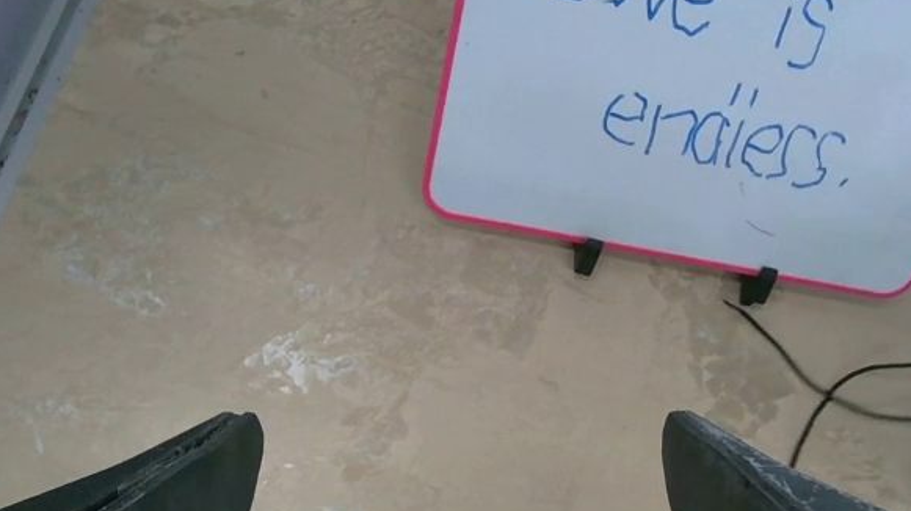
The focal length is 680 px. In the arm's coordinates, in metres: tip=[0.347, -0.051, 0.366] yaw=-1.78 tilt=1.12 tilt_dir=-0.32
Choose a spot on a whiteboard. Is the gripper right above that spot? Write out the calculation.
Whiteboard: at (761, 71)
Going straight down, the gripper lands at: (370, 478)
Offset right in the picture: about 0.241 m
Offset up in the picture: about 0.269 m
Picture right, in the arm's axes = (cos(yaw), sin(yaw)) = (cos(-1.78), sin(-1.78)) = (-0.208, -0.978)
Picture up, in the arm's axes = (-sin(yaw), cos(yaw)) = (0.978, -0.208)
Move = offset right * picture right + offset up * picture up = 0.241 * (-0.208, -0.978) + 0.269 * (0.978, -0.208) = (0.213, -0.292) m
Target = tip + move = (0.347, -0.051) + (0.213, -0.292) = (0.560, -0.343) m
Length of the move = sqrt(0.213^2 + (-0.292)^2) = 0.361 m
Lined up (within 0.02 m)? 0.361 >= 0.02, so no
